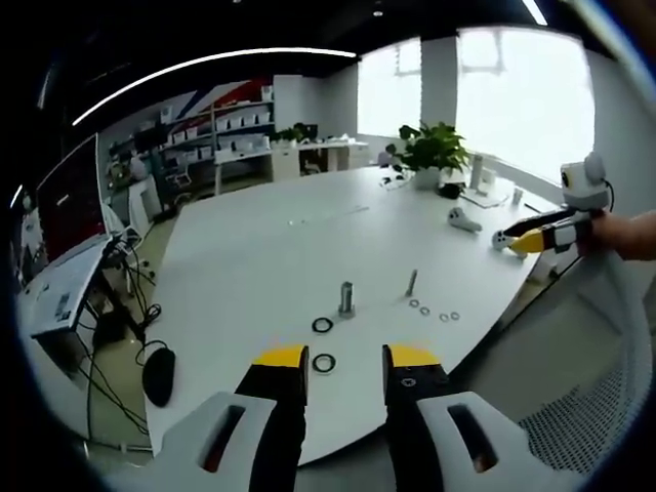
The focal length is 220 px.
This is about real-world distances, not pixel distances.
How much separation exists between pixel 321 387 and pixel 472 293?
0.357m

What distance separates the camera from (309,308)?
38.9cm

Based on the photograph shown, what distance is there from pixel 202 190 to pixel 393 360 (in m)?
4.990

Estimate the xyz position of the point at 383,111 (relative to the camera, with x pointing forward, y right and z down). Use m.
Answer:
(3.255, 0.727, -2.463)

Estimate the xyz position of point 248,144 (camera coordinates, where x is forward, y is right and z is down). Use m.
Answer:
(2.833, -1.453, -1.625)

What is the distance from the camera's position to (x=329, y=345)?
0.321 meters

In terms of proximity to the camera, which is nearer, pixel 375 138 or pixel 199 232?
pixel 199 232

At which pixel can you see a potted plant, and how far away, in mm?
(431, 154), 913 mm

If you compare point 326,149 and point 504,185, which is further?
point 326,149

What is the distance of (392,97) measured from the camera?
3.000m

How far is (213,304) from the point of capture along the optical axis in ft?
1.252

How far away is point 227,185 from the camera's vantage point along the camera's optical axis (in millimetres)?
3940

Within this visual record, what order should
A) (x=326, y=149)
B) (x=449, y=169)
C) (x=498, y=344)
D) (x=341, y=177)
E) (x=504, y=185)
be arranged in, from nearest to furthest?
(x=498, y=344), (x=449, y=169), (x=341, y=177), (x=504, y=185), (x=326, y=149)

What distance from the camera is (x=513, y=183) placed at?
148.7 cm

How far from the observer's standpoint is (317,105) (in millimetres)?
4554

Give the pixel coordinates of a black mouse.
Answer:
[159, 374]

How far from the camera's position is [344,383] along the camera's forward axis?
0.265 meters

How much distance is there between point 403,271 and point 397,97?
3632mm

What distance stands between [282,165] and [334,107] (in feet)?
8.787

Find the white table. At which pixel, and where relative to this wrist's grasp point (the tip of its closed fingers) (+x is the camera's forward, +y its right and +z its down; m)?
[267, 246], offset (0.446, -0.206, -0.059)
